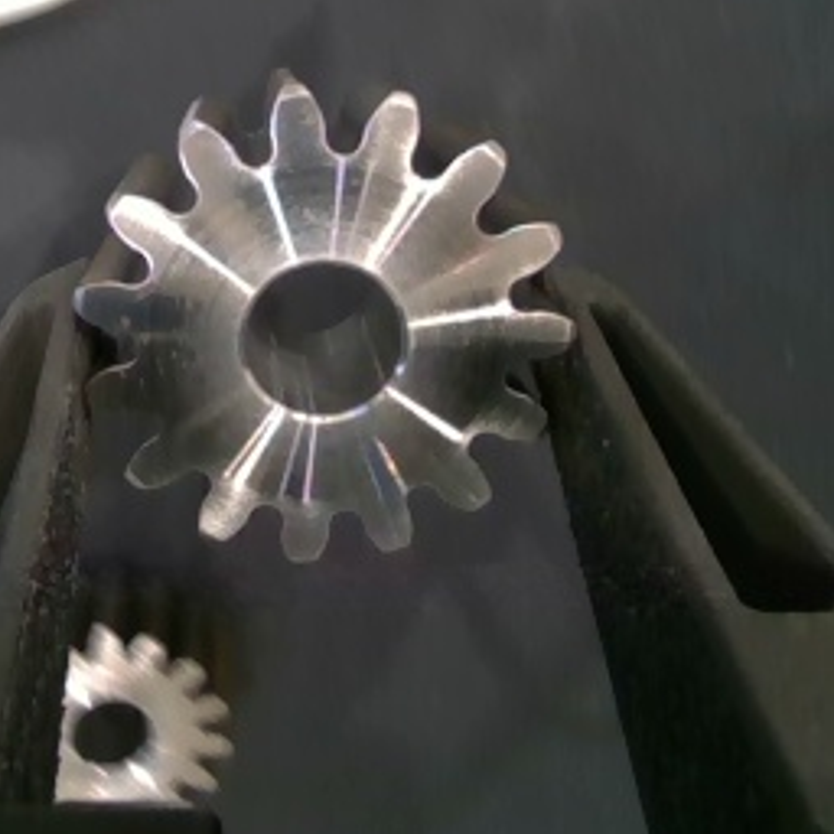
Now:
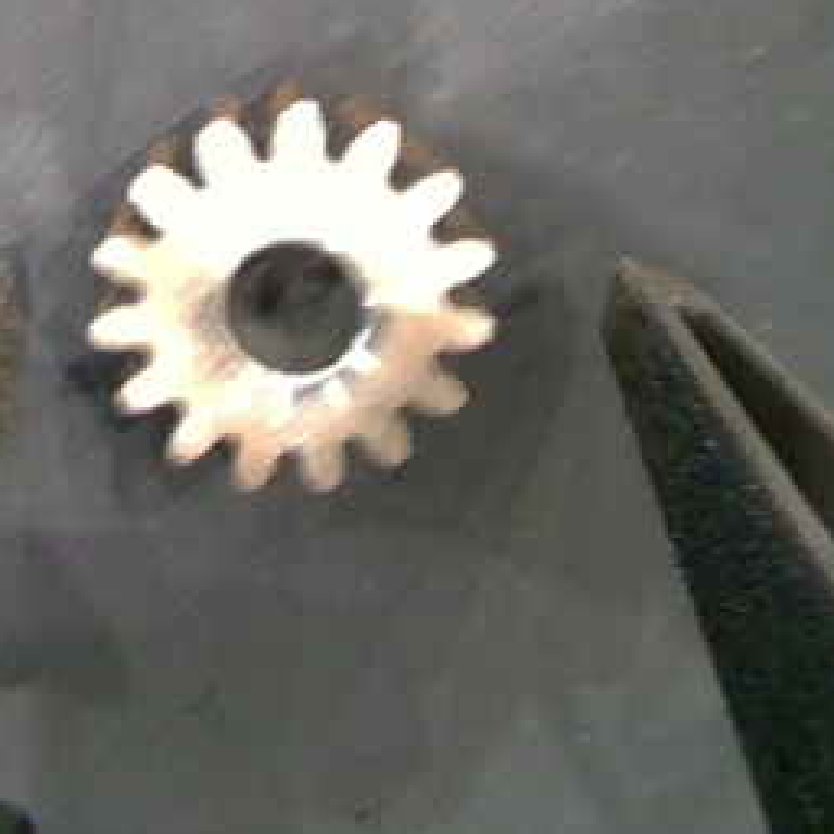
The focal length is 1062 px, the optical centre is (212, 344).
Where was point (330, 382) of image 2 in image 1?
[137, 770]
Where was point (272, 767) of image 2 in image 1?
out of view
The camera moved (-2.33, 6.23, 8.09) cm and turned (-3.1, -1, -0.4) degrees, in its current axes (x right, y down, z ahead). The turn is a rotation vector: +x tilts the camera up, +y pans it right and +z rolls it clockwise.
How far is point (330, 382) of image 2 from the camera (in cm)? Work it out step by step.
In image 1: (137, 770)
Lens distortion: small
With the camera's turn undone = (137, 770) rotated by (3.1, 1, 0.4) degrees = (154, 704)
Parallax in y = 704 - 382 = 322 px
Pixels from centre = 704 - 344 = 360 px
Depth = (focal length * move down - pixels from centre * move ahead) / parallax = (1062 * 6.23 - 360 * 8.09) / 322 = (6616.26 - 2912.4) / 322 = 3703.86 / 322 = 11.5 cm
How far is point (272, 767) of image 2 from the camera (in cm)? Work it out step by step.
In image 1: out of view, so can't triangulate
Estimated depth: about 16.0 cm
